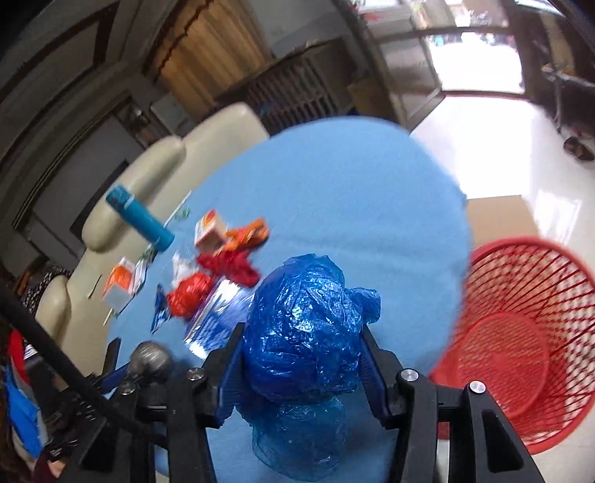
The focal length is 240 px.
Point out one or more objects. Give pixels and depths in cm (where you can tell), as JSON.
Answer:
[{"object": "blue plastic bag", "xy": [307, 333], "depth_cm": 9.0}, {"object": "red mesh basket", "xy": [531, 341]}]

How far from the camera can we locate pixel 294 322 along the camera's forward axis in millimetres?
94

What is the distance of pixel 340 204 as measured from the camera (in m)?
0.329

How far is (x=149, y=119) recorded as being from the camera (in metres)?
3.714

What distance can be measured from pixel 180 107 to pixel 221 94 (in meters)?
2.312

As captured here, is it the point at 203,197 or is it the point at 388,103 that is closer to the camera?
the point at 203,197

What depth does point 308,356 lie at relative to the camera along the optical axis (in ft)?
0.287

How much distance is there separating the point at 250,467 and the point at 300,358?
169mm

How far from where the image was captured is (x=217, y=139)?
0.913 m

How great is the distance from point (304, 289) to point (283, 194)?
0.349 m

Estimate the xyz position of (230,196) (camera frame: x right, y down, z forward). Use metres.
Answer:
(-0.166, -0.114, 0.576)

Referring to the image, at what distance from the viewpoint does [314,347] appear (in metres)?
0.088

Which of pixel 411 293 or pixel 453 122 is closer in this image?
pixel 411 293

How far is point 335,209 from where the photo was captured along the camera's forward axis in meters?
0.328

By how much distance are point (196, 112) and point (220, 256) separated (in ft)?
15.211

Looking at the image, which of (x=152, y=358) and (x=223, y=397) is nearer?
(x=223, y=397)

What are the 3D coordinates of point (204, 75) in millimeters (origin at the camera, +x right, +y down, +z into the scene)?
(-1438, -2638, 2935)

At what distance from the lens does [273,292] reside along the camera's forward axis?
4.21 inches
